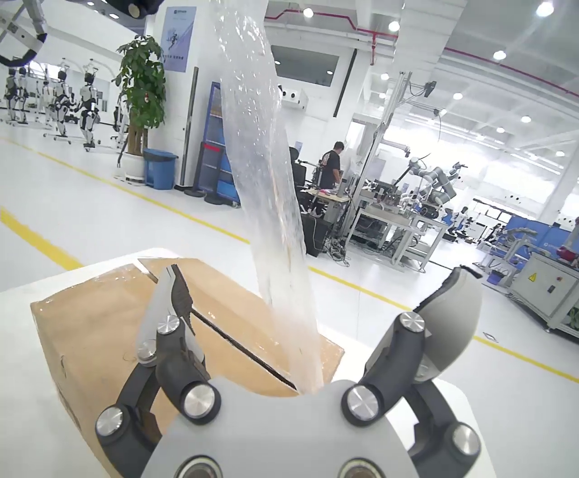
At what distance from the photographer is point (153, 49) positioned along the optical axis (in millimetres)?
2520

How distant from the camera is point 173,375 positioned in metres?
0.07

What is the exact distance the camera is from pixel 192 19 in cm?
239.3

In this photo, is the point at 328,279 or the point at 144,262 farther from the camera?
the point at 328,279

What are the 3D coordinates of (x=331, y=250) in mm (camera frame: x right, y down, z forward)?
(624, 130, 2818)

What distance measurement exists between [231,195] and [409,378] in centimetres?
345.3

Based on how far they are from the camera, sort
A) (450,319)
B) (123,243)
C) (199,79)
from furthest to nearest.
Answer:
(199,79) > (123,243) > (450,319)

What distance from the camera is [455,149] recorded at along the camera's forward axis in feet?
16.29

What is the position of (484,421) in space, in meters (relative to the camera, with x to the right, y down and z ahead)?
(1.150, 1.009, 1.134)

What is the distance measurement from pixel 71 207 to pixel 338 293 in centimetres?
262.9

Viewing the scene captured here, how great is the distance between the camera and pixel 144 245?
1.80 m

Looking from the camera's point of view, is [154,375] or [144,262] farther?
[144,262]

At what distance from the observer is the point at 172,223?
7.508ft

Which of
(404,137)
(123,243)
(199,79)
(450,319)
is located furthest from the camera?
(404,137)

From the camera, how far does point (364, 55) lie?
4.46 meters

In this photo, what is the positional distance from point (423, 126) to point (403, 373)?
21.441 ft

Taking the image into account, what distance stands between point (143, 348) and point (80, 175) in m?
3.83

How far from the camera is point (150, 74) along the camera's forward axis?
2.61 metres

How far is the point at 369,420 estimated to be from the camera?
5.3 centimetres

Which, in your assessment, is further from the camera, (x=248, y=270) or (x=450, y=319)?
(x=248, y=270)

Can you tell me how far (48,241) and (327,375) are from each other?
7.034 ft

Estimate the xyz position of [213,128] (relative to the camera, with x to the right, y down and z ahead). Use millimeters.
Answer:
(-977, -1584, 3018)

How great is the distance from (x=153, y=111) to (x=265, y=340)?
141.45 inches
